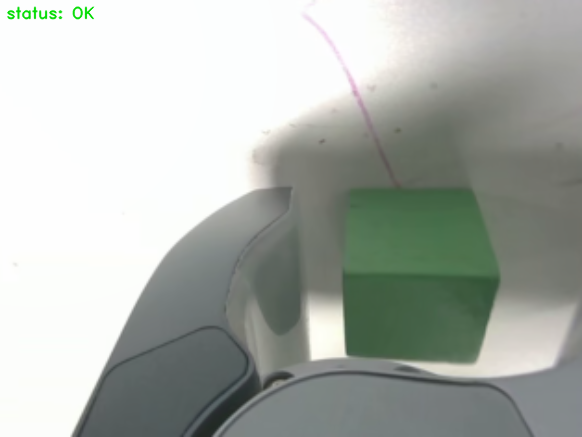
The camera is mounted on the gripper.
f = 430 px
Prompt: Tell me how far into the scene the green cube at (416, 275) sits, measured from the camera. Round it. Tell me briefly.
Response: Depth: 4 inches.

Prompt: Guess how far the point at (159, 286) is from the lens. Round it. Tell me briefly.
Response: 3 inches.

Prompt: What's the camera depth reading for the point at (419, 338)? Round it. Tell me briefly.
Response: Depth: 5 inches.

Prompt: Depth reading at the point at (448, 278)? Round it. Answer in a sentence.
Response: The depth is 4 inches.

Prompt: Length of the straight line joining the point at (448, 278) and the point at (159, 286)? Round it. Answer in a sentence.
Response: I get 3 inches.

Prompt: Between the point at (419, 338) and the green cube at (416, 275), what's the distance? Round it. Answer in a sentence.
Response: That's roughly 1 inch.

